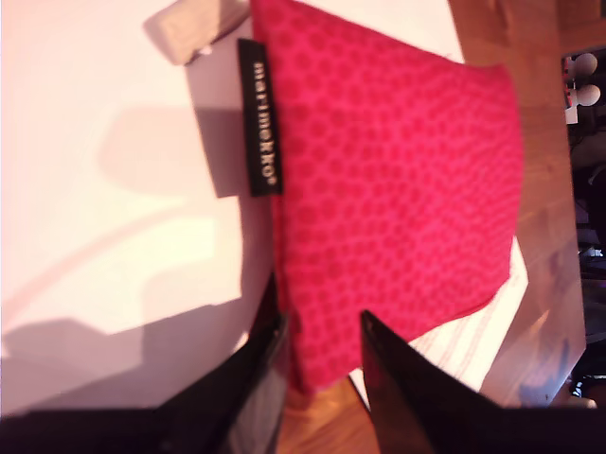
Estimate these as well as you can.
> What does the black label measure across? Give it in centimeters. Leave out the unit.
1.1
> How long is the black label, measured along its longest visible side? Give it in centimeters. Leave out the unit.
4.9
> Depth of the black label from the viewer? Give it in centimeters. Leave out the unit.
13.9
